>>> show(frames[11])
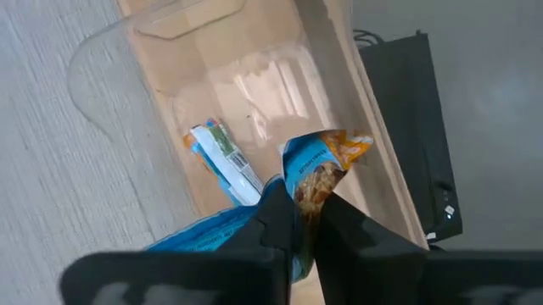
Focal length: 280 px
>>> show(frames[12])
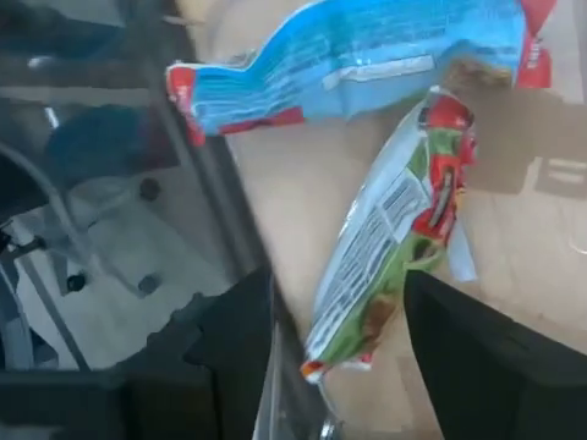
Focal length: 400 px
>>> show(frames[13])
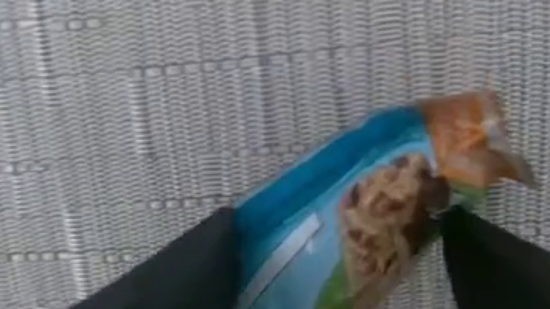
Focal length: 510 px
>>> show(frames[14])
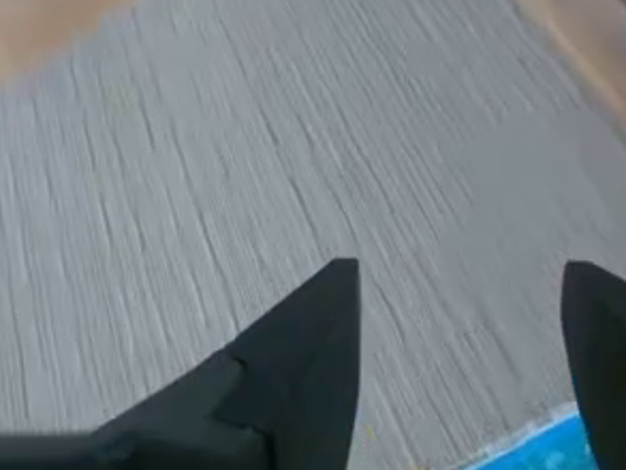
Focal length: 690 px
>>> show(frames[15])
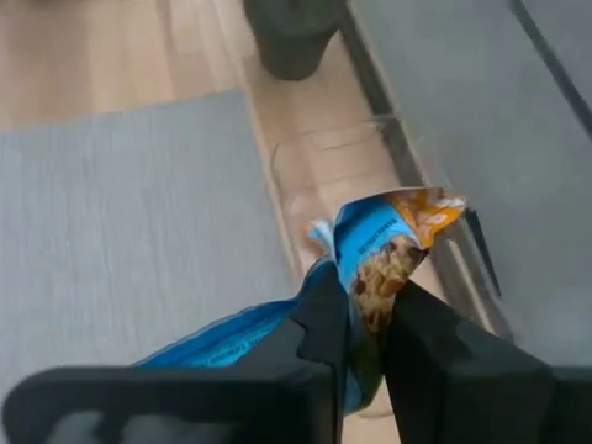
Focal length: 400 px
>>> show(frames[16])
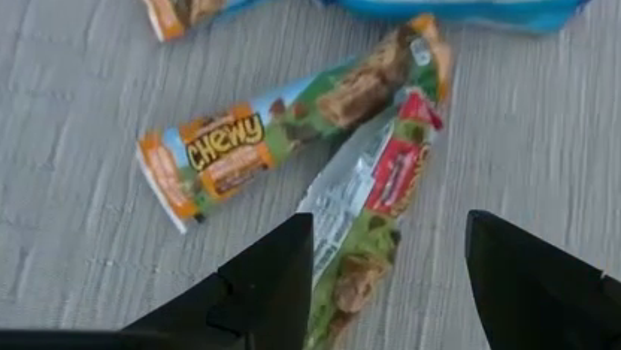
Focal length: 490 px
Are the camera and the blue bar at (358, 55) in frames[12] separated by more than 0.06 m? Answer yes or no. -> Yes.
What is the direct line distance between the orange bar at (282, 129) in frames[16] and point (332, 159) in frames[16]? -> My estimate is 0.026 m.
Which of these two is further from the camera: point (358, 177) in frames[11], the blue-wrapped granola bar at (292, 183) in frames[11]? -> Point (358, 177) in frames[11] is the more distant one.
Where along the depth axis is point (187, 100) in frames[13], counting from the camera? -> The depth is 0.107 m.
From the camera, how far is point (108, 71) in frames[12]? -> About 0.197 m from the camera.
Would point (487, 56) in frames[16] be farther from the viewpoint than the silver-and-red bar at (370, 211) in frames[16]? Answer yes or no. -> Yes.
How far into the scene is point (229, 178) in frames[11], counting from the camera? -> 0.232 m from the camera.
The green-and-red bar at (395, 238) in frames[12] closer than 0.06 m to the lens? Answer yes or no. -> No.
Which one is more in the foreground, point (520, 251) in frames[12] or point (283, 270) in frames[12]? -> Point (520, 251) in frames[12] is nearer.
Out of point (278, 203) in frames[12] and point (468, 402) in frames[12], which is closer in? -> Going with point (468, 402) in frames[12].
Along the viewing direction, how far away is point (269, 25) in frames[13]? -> Point (269, 25) in frames[13] sits about 0.102 m away.
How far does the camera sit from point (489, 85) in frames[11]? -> It's about 0.239 m away.
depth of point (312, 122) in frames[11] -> It's 0.252 m away.
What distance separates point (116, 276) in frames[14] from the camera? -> The camera is 0.353 m from point (116, 276) in frames[14].
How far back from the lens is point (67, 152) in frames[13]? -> Somewhere near 0.112 m.
